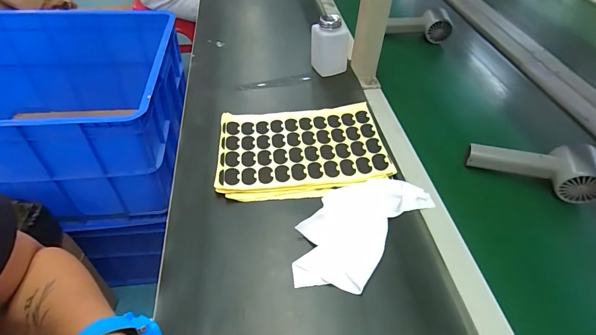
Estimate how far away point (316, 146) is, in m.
0.49
